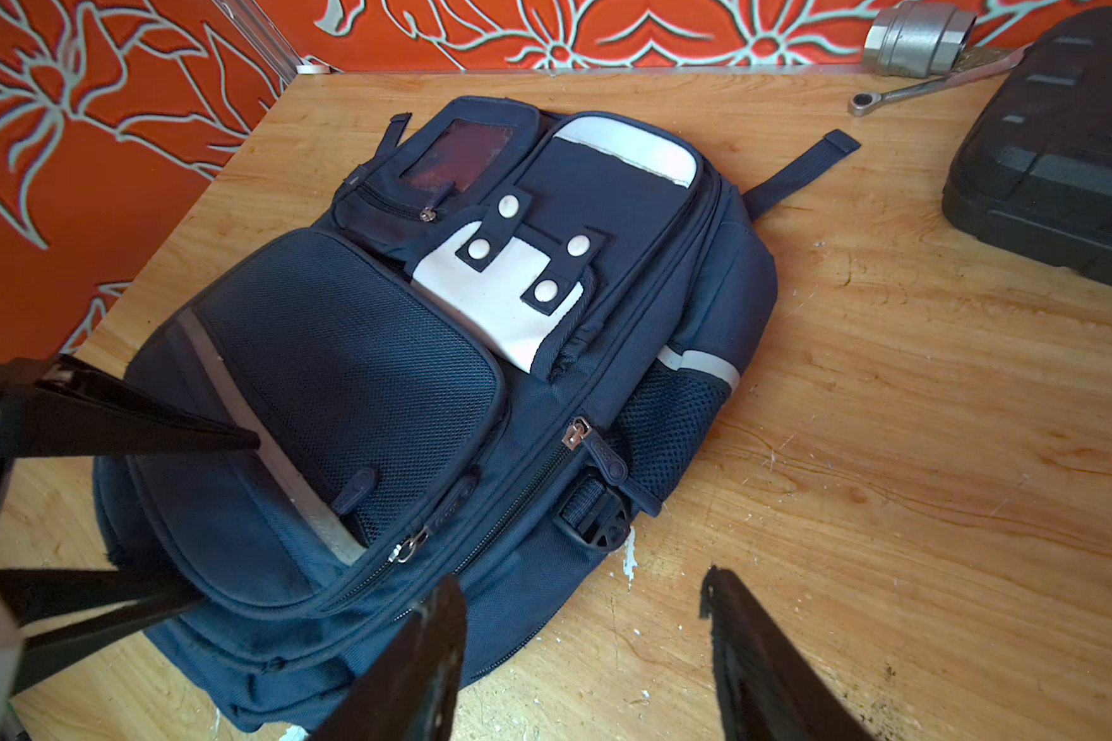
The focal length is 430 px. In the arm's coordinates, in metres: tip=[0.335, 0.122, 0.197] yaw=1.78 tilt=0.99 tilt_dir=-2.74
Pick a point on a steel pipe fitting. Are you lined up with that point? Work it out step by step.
Steel pipe fitting: pixel (921, 36)
Going straight down, the gripper lands at: (670, 591)
Gap right in the image ~ 0.227 m
Gap up in the image ~ 0.343 m
Image right, in the arm's axes = (cos(yaw), sin(yaw)) = (cos(1.78), sin(1.78)) = (-0.208, 0.978)
Image up, in the arm's axes = (-sin(yaw), cos(yaw)) = (-0.978, -0.208)
Move = gap right * image right + gap up * image up = 0.227 * (-0.208, 0.978) + 0.343 * (-0.978, -0.208) = (-0.383, 0.151) m
Goal = tip + move = (0.335, 0.122) + (-0.383, 0.151) = (-0.048, 0.273) m
Distance to move = sqrt((-0.383)**2 + 0.151**2) = 0.412 m
Lined up (within 0.02 m)? 0.412 >= 0.02, so no
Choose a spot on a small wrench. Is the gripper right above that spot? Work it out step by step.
Small wrench: pixel (915, 93)
Going straight down, the gripper lands at: (670, 591)
Gap right in the image ~ 0.229 m
Gap up in the image ~ 0.328 m
Image right, in the arm's axes = (cos(yaw), sin(yaw)) = (cos(1.78), sin(1.78)) = (-0.208, 0.978)
Image up, in the arm's axes = (-sin(yaw), cos(yaw)) = (-0.978, -0.208)
Move = gap right * image right + gap up * image up = 0.229 * (-0.208, 0.978) + 0.328 * (-0.978, -0.208) = (-0.368, 0.156) m
Goal = tip + move = (0.335, 0.122) + (-0.368, 0.156) = (-0.033, 0.278) m
Distance to move = sqrt((-0.368)**2 + 0.156**2) = 0.400 m
Lined up (within 0.02 m)? 0.400 >= 0.02, so no
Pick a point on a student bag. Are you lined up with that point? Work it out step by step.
Student bag: pixel (362, 351)
Going straight down, the gripper lands at: (670, 591)
Gap right in the image ~ -0.151 m
Gap up in the image ~ 0.114 m
Image right, in the arm's axes = (cos(yaw), sin(yaw)) = (cos(1.78), sin(1.78)) = (-0.208, 0.978)
Image up, in the arm's axes = (-sin(yaw), cos(yaw)) = (-0.978, -0.208)
Move = gap right * image right + gap up * image up = -0.151 * (-0.208, 0.978) + 0.114 * (-0.978, -0.208) = (-0.080, -0.171) m
Goal = tip + move = (0.335, 0.122) + (-0.080, -0.171) = (0.255, -0.049) m
Distance to move = sqrt((-0.080)**2 + (-0.171)**2) = 0.189 m
Lined up (within 0.02 m)? 0.189 >= 0.02, so no
